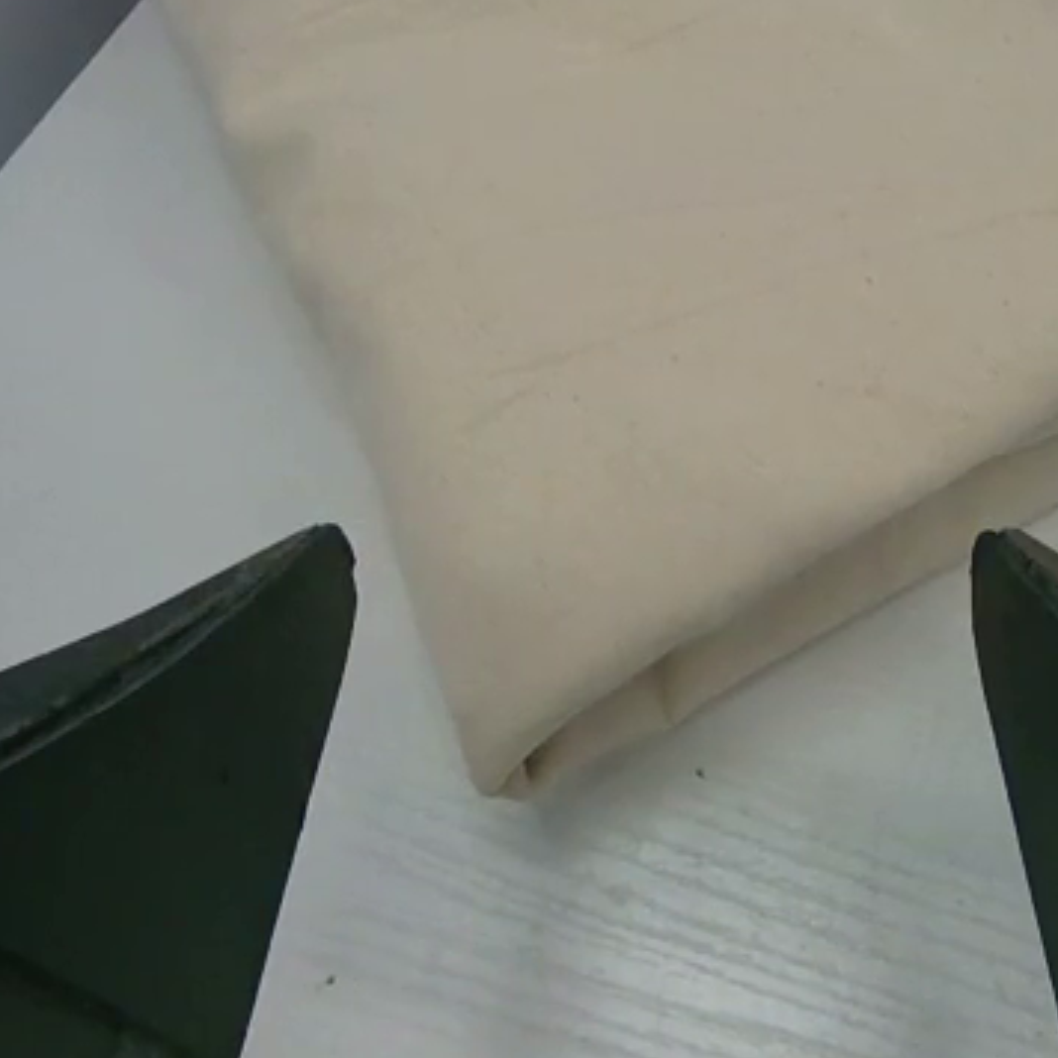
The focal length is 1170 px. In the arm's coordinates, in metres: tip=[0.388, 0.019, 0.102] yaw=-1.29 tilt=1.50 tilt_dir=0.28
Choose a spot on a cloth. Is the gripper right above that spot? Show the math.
Cloth: at (753, 212)
Where the gripper would land: (693, 771)
Offset right in the picture ≈ 0.013 m
Offset up in the picture ≈ 0.084 m
Picture right, in the arm's axes = (cos(yaw), sin(yaw)) = (cos(-1.29), sin(-1.29)) = (0.277, -0.961)
Picture up, in the arm's axes = (-sin(yaw), cos(yaw)) = (0.961, 0.277)
Move = offset right · picture right + offset up · picture up = 0.013 · (0.277, -0.961) + 0.084 · (0.961, 0.277) = (0.084, 0.011) m
Target = tip + move = (0.388, 0.019) + (0.084, 0.011) = (0.472, 0.030) m
Length of the move = √(0.084² + 0.011²) = 0.085 m
Lined up (within 0.02 m)? 0.085 ≥ 0.02, so no
